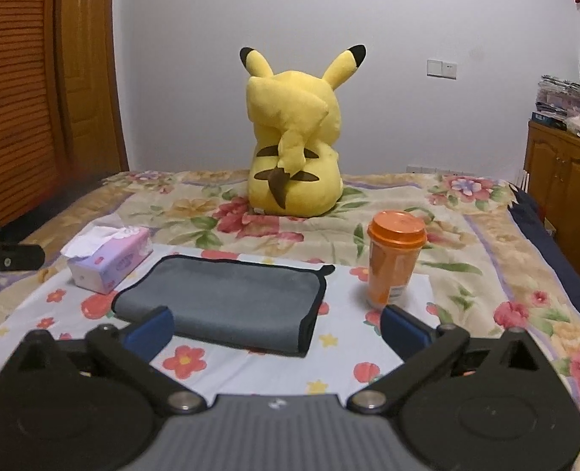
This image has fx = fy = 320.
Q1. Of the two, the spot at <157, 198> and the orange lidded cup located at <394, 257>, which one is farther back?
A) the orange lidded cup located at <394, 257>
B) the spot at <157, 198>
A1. B)

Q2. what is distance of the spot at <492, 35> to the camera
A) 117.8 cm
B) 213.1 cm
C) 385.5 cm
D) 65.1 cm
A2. A)

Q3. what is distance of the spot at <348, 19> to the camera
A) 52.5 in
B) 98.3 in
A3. A)

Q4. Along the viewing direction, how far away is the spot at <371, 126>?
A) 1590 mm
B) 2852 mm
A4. A)

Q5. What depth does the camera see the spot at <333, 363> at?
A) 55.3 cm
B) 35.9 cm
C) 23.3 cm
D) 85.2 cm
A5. B)

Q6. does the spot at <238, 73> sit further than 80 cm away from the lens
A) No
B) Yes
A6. B)

